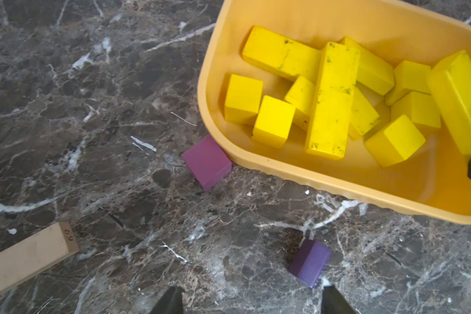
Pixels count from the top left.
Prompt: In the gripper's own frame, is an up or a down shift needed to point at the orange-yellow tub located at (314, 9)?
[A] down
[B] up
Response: B

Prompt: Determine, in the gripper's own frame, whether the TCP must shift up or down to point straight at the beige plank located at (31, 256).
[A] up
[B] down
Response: B

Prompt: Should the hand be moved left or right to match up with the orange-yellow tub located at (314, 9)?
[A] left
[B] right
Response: B

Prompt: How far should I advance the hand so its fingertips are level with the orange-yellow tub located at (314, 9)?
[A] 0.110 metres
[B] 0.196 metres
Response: B

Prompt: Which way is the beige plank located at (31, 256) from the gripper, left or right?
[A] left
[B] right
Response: A

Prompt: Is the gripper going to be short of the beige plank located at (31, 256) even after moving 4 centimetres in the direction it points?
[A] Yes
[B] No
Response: A

